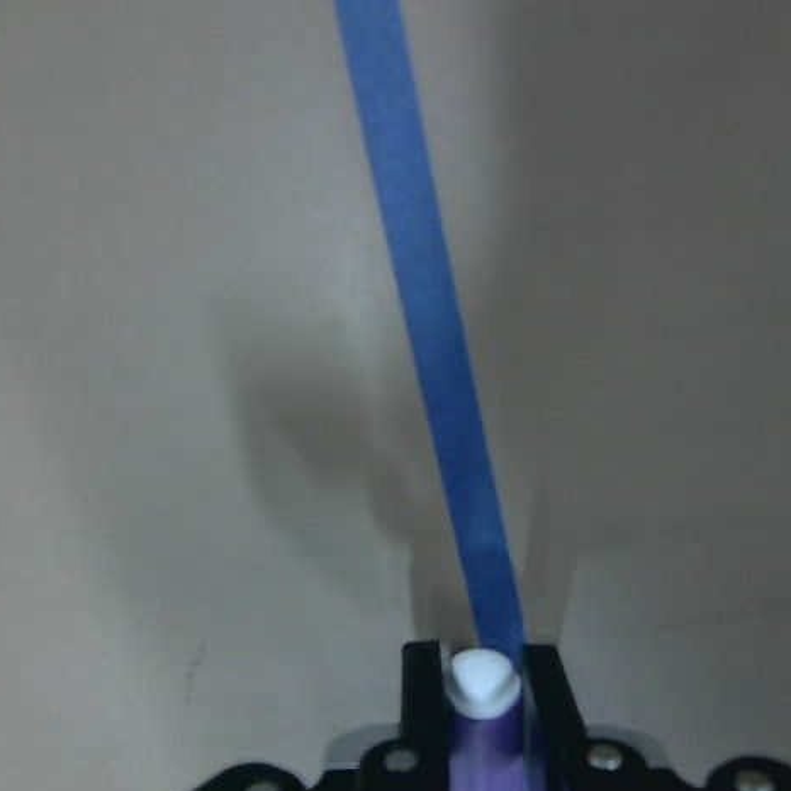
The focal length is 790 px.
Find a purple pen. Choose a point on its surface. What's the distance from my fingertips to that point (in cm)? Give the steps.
Where the fingertips would meet: pixel (479, 692), depth ≈ 16.0 cm
Purple pen: pixel (479, 683), depth ≈ 13.9 cm
Forward = object depth - fingertip depth = 13.9 - 16.0 = -2.1 cm
Right of the fingertips ≈ -0.2 cm
Down from the fingertips ≈ -0.9 cm
Straight-line distance = √(forward² + right² + down²) = √((-2.1)² + (-0.2)² + (-0.9)²) = 2.3 cm
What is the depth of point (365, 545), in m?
0.159
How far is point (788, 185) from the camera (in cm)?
12.7
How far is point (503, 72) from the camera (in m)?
0.124
